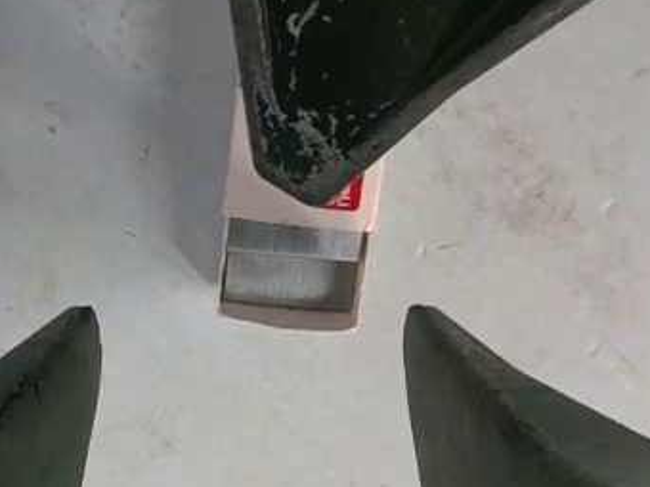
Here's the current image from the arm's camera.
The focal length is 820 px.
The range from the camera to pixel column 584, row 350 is 7.6 in.
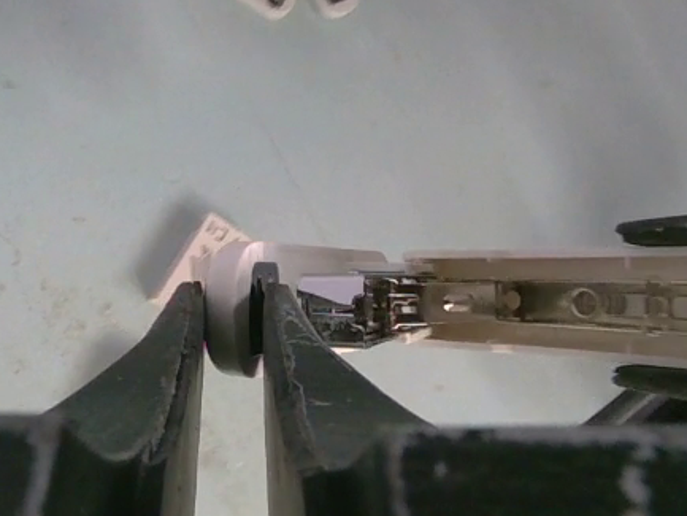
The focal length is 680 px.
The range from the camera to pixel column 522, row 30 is 19.9 in.
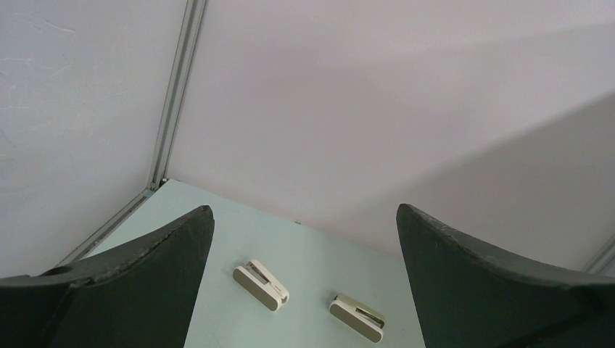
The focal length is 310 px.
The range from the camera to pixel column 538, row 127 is 28.0 in.
